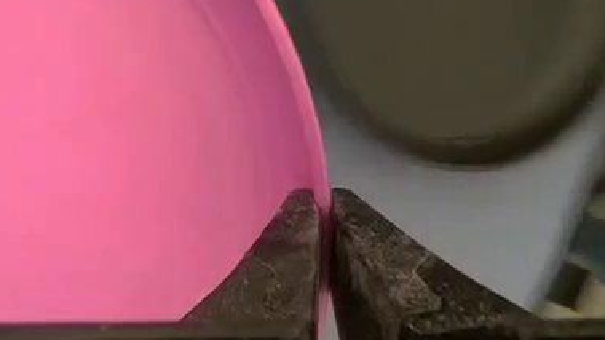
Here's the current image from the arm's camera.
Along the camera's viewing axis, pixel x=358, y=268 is 7.7 cm out.
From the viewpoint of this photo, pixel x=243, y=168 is 12.4 cm away.
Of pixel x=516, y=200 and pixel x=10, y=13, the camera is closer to pixel x=10, y=13.
